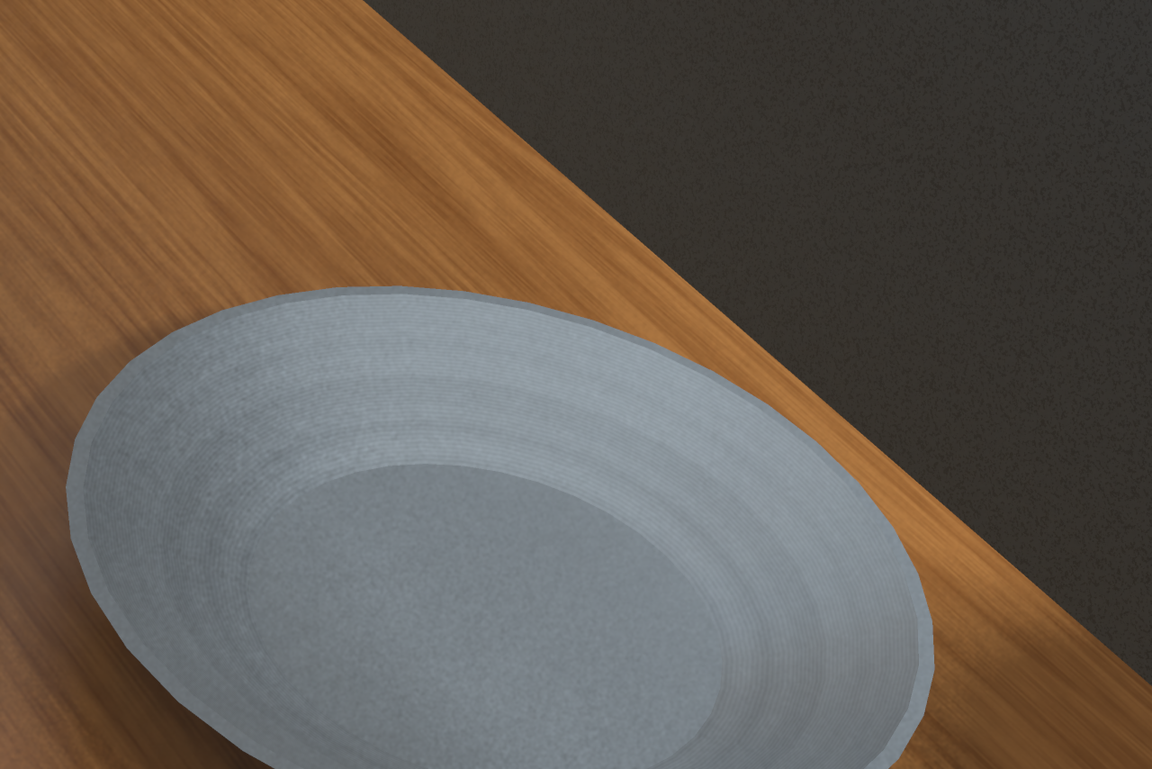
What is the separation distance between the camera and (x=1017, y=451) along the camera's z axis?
0.842m

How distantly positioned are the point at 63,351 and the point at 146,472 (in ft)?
0.211

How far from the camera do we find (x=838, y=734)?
0.408 m

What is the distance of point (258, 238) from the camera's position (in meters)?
0.531

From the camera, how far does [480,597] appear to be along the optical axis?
43.7 centimetres

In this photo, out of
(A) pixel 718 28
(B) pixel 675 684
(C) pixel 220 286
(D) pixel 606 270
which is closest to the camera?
(B) pixel 675 684

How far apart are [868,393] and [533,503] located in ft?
1.469

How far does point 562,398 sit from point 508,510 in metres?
0.032

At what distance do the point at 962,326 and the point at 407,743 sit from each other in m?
0.492

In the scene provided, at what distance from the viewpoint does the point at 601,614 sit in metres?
0.442

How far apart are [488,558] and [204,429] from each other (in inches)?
2.37

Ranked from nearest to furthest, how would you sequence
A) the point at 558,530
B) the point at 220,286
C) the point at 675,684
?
1. the point at 675,684
2. the point at 558,530
3. the point at 220,286

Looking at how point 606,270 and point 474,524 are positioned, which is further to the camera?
point 606,270

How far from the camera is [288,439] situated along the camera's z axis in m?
0.454

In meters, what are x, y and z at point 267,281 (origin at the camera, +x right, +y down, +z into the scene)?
(-0.070, -0.023, 0.517)

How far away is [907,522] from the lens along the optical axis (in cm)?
50.1

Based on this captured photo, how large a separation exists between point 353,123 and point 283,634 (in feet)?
0.678

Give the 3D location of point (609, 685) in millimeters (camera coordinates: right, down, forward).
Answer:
(6, 56, 425)

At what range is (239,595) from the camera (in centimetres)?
41.8

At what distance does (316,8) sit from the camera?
637 millimetres

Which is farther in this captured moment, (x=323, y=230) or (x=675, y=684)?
(x=323, y=230)

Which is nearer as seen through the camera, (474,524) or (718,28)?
(474,524)

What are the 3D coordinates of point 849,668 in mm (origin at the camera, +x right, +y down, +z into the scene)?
(51, 53, 427)
